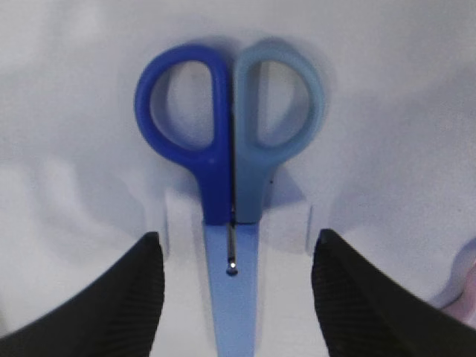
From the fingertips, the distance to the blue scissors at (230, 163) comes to 2.9 cm.
